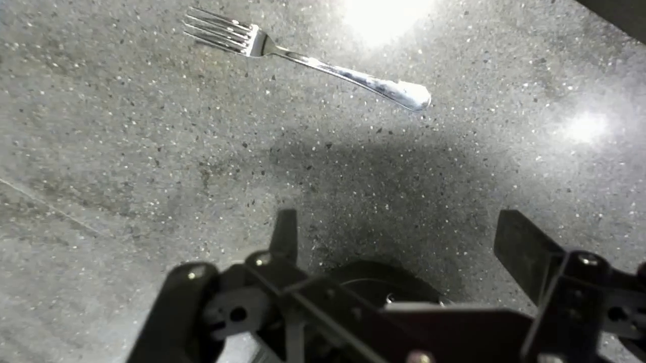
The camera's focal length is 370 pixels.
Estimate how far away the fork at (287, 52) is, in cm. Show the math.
True span ~ 20.7 cm
Opposite edges: (184, 20), (431, 98)
Span in pixels = sqrt((431 - 184)**2 + (98 - 20)**2) = 259 px
Depth = focal length * true span / span in pixels = 370 * 20.7 / 259 = 29.6 cm
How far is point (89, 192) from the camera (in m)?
0.346
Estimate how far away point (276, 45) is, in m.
0.295
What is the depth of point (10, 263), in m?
0.381
